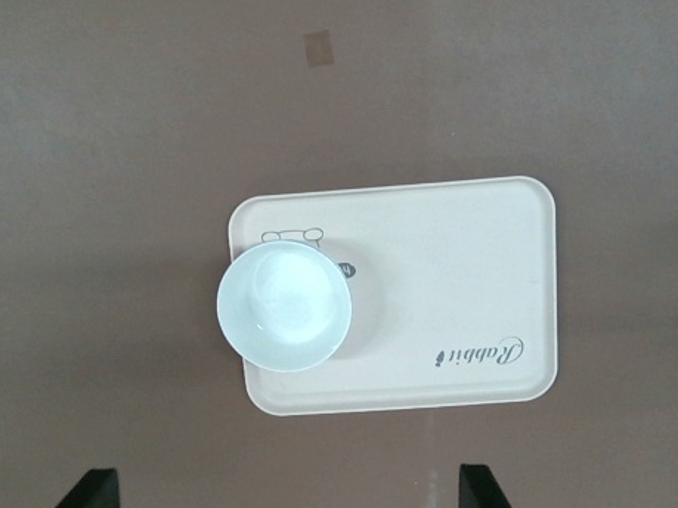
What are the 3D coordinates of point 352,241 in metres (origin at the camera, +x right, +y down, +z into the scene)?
(0.012, -0.012, 0.547)

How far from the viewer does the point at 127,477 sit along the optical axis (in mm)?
596

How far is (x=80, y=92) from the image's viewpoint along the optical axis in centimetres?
53.1

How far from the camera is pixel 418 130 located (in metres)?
0.530

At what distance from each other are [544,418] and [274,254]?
0.316 m

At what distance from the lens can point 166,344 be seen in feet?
1.872

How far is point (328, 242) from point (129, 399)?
0.862 feet

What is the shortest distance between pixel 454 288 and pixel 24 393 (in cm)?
45.3

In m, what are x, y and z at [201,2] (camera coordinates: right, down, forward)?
(-0.124, -0.228, 0.515)

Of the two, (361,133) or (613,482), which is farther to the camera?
(613,482)

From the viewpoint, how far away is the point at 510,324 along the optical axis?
55.7cm

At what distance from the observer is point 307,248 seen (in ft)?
1.677

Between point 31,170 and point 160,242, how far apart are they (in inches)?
5.57

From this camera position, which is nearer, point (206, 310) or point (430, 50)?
point (430, 50)

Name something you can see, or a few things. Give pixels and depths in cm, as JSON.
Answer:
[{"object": "tray", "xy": [471, 269], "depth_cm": 54.9}]

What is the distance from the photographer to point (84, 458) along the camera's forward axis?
59.3 cm

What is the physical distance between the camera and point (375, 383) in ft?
1.872

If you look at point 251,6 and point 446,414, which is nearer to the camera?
point 251,6
